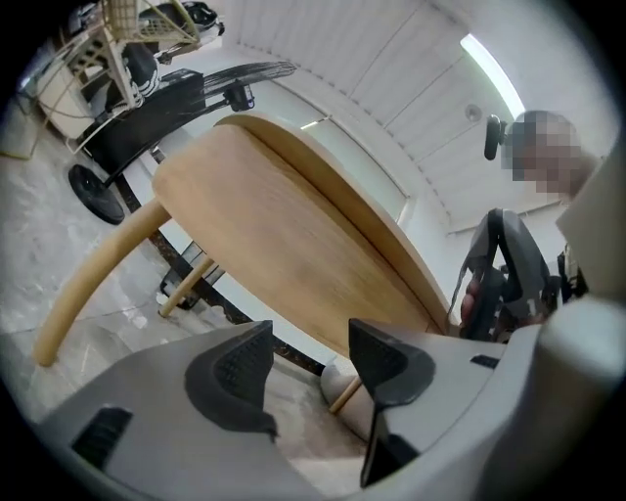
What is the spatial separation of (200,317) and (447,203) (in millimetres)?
3225

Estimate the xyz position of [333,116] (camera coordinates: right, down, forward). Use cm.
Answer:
(28.4, -192.0, 165.9)

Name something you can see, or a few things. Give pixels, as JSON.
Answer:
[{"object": "slanted leg", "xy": [98, 275]}]

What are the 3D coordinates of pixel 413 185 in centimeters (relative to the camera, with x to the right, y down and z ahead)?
(147.2, -97.6, 182.1)

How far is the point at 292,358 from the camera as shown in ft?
2.626

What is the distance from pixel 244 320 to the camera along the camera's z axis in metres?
0.707

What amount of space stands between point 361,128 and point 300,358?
2615mm

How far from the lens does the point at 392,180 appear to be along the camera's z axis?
194.1 centimetres

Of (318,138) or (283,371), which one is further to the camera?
(318,138)

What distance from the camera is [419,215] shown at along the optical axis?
173.9cm

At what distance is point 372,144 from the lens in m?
1.718

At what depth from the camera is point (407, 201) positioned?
1.985m

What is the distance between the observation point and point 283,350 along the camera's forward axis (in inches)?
31.58

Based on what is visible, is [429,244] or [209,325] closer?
[209,325]

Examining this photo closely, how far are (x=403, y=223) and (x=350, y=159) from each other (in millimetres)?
1074

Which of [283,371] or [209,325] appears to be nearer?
[209,325]

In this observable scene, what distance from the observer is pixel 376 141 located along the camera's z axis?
165.8cm

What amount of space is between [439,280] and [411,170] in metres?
1.693
